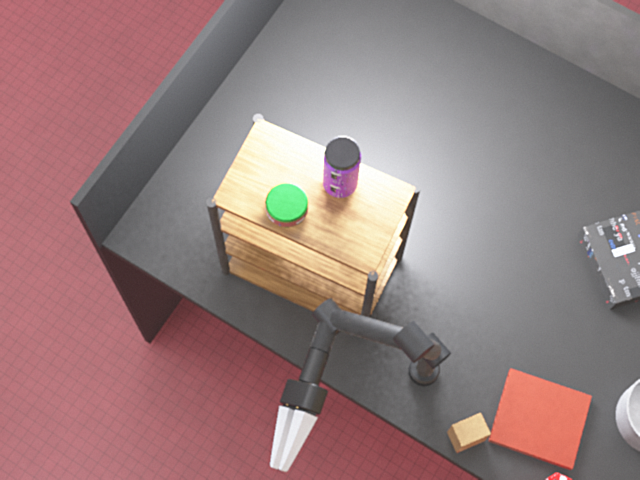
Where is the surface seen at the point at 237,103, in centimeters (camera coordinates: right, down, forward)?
(-20.8, -34.4, 264.5)

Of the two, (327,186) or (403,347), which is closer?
(403,347)

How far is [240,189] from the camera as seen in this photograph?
2101mm

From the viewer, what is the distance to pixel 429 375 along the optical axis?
2.36m

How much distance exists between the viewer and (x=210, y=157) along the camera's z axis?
8.502 ft

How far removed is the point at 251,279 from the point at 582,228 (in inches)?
31.19

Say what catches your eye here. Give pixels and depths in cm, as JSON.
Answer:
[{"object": "jar", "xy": [341, 166], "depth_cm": 196.6}, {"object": "box", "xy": [540, 419], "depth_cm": 235.3}]

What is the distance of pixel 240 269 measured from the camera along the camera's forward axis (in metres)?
2.47

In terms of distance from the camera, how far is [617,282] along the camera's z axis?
243.6 centimetres

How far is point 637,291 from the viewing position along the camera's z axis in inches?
95.64

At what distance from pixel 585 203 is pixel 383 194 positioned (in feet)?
2.28

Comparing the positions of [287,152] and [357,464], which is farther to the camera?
[357,464]

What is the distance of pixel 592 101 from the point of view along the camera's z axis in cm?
266.2

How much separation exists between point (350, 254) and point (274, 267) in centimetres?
32.2

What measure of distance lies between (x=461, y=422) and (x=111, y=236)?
93.2cm

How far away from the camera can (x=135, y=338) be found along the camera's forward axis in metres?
3.34

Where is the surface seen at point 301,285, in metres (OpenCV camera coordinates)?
(-0.041, 0.100, 2.319)

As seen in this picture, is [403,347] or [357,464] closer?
[403,347]
